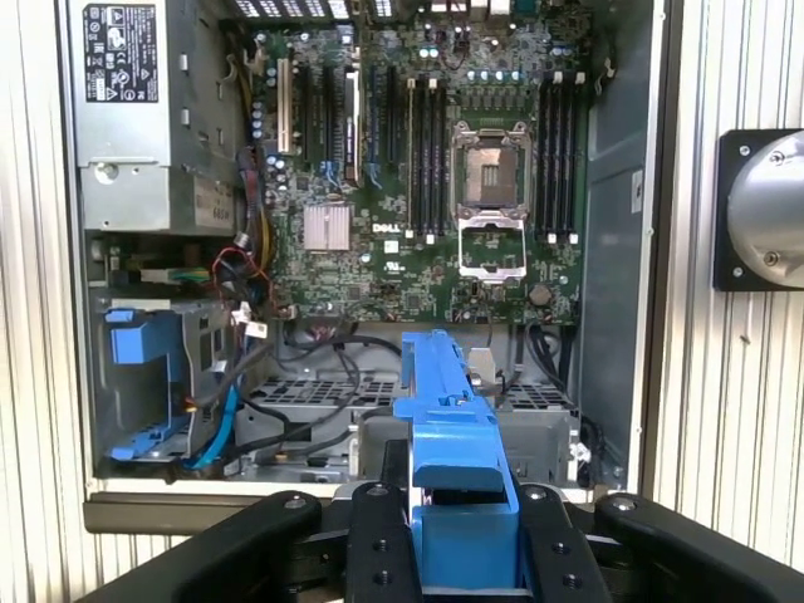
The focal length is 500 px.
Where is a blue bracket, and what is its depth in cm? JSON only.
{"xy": [465, 543], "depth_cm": 10.2}
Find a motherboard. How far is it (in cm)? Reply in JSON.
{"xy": [422, 141], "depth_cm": 47.8}
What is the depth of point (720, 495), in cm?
53.5
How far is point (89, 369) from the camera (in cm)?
36.5
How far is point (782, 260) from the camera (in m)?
0.46
